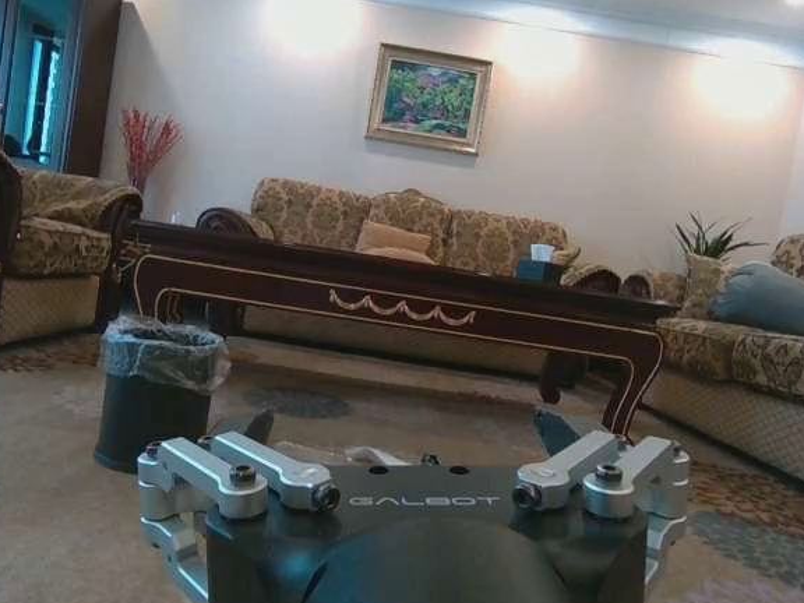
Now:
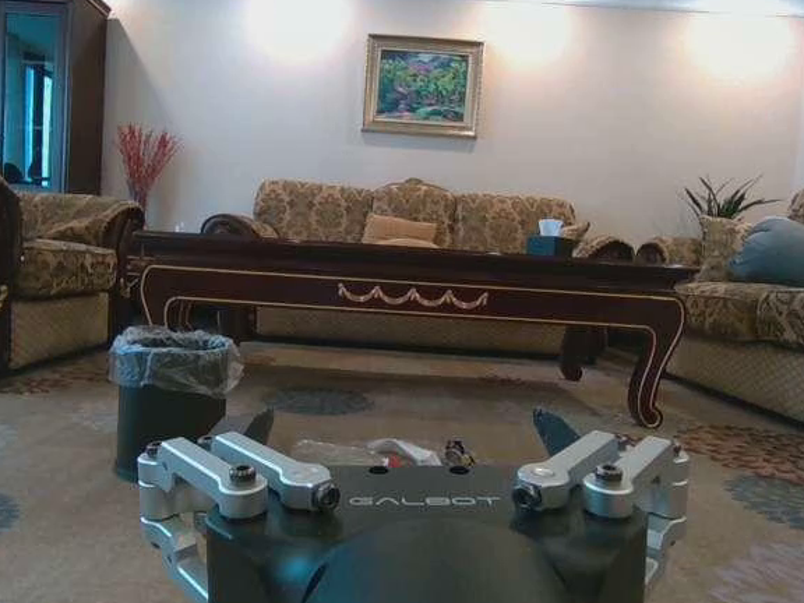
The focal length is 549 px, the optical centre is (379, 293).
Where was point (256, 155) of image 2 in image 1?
[258, 151]
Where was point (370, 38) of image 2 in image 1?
[382, 47]
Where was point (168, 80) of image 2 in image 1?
[177, 68]
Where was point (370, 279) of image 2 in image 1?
[361, 288]
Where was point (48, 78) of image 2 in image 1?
[55, 54]
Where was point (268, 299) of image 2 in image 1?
[259, 298]
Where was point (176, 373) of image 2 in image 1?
[165, 366]
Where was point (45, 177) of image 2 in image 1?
[43, 152]
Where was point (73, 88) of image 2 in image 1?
[81, 67]
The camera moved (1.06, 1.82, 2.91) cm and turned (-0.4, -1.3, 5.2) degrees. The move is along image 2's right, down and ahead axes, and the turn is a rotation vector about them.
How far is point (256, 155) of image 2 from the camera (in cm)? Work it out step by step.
Same point in image 1: (258, 151)
Lens distortion: small
With the camera's turn undone = (258, 151) rotated by (0.4, 1.3, -5.2) degrees = (258, 159)
Parallax in y = 159 - 155 = 4 px, too small to triangulate
Estimated depth ≈ 377.8 cm
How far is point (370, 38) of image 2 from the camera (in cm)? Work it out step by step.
Same point in image 1: (382, 47)
Lens distortion: small
With the camera's turn undone = (382, 47) rotated by (0.4, 1.3, -5.2) degrees = (372, 43)
Parallax in y = 43 - 38 = 5 px, too small to triangulate
Estimated depth ≈ 371.4 cm
